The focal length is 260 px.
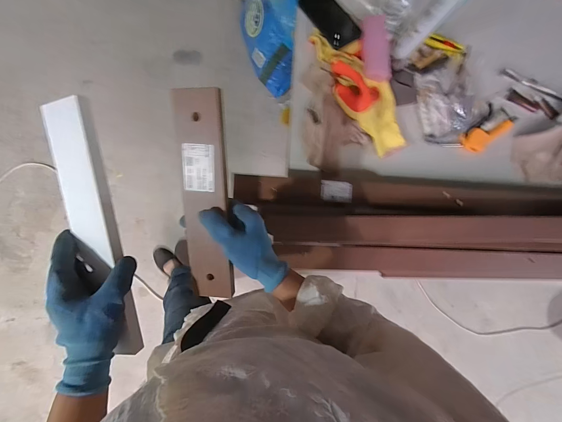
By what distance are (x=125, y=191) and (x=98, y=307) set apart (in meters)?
1.26

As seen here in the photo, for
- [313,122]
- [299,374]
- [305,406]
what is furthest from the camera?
[313,122]

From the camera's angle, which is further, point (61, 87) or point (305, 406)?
point (61, 87)

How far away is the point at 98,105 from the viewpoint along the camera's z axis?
1.41 meters

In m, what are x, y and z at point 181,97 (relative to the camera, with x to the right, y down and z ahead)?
(-0.121, -0.138, 0.317)

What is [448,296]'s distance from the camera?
5.243 ft

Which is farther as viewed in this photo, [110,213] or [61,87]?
[61,87]

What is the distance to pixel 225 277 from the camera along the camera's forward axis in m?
0.38

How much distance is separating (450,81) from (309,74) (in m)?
0.32

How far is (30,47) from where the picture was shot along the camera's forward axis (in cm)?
153.2

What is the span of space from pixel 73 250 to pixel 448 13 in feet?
2.40

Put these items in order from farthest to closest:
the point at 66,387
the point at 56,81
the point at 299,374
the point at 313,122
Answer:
1. the point at 56,81
2. the point at 313,122
3. the point at 66,387
4. the point at 299,374

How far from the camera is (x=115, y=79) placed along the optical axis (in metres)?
1.46

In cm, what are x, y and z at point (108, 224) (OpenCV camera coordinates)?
(-22.4, 1.8, 33.9)

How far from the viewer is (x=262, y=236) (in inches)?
14.16

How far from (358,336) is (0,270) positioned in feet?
6.05

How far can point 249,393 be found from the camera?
0.725 feet

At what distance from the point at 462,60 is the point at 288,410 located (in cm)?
76.6

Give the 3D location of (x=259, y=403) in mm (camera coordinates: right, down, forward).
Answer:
(-18, 157, 212)

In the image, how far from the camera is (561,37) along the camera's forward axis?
73.1 cm

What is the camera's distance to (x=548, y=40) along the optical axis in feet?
2.48

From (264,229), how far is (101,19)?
1.98 metres

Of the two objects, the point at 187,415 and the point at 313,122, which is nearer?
the point at 187,415
